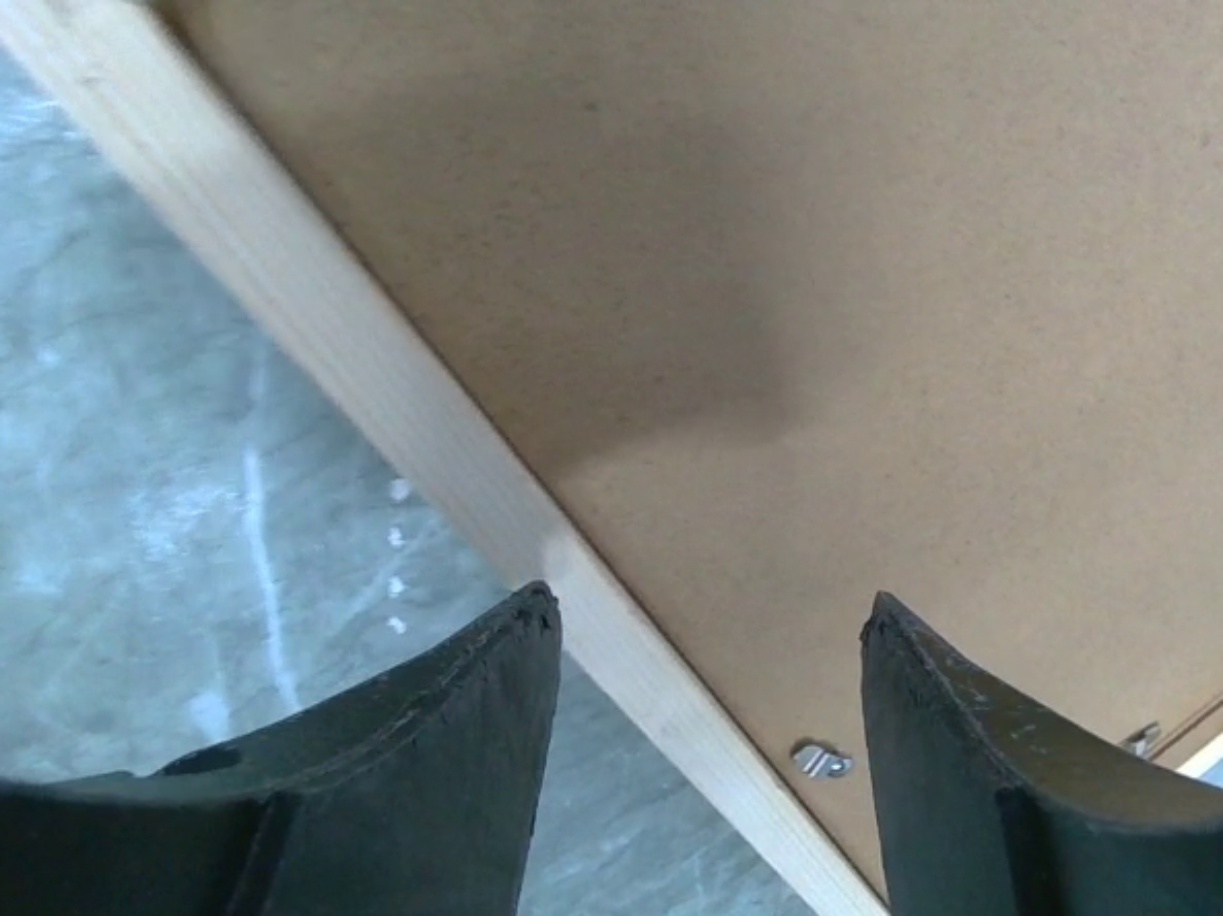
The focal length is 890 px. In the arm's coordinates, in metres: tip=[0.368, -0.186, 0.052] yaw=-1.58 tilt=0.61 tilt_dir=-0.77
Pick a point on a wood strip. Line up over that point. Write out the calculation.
Wood strip: at (91, 46)
Where the gripper would land: (640, 515)
Gap right in the image ≈ -0.069 m
Gap up in the image ≈ 0.082 m
Image right, in the arm's axes = (cos(yaw), sin(yaw)) = (cos(-1.58), sin(-1.58)) = (-0.009, -1.000)
Image up, in the arm's axes = (-sin(yaw), cos(yaw)) = (1.000, -0.009)
Move = gap right * image right + gap up * image up = -0.069 * (-0.009, -1.000) + 0.082 * (1.000, -0.009) = (0.083, 0.068) m
Goal = tip + move = (0.368, -0.186) + (0.083, 0.068) = (0.451, -0.118) m
Distance to move = sqrt(0.083^2 + 0.068^2) = 0.107 m
Lined up to begin with (within 0.02 m)? 0.107 >= 0.02, so no
